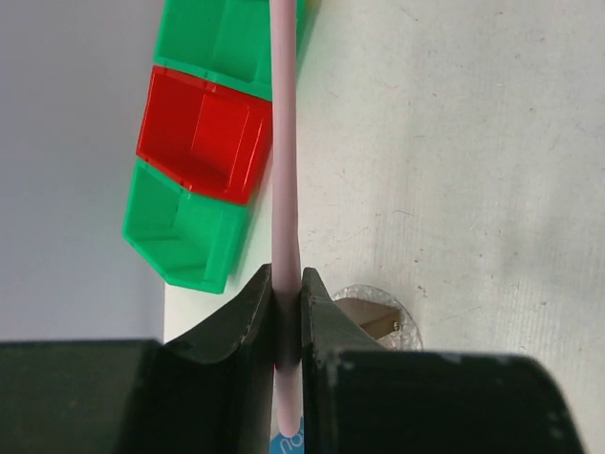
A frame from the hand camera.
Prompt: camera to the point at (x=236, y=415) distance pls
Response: about 2.2 in

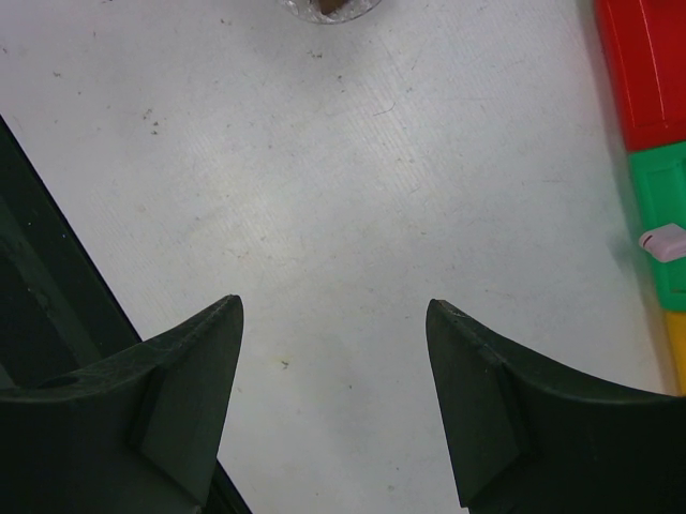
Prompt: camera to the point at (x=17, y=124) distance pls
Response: about 14.7 in

